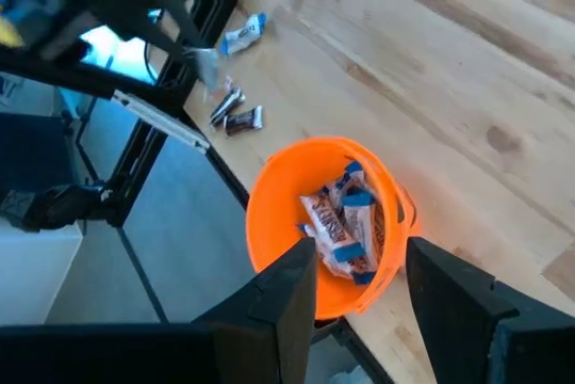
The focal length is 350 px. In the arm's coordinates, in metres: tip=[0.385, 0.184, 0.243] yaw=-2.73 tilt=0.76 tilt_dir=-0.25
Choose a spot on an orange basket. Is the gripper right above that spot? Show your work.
Orange basket: pixel (309, 164)
Where the gripper would land: (512, 230)
Offset right in the image ≈ -0.161 m
Offset up in the image ≈ 0.061 m
Image right, in the arm's axes = (cos(yaw), sin(yaw)) = (cos(-2.73), sin(-2.73)) = (-0.916, -0.400)
Image up, in the arm's axes = (-sin(yaw), cos(yaw)) = (0.400, -0.916)
Move = offset right × image right + offset up × image up = -0.161 × (-0.916, -0.400) + 0.061 × (0.400, -0.916) = (0.172, 0.009) m
Goal = tip + move = (0.385, 0.184) + (0.172, 0.009) = (0.557, 0.193) m
Distance to move = √(0.172² + 0.009²) = 0.172 m
Lined up (within 0.02 m)? 0.172 ≥ 0.02, so no
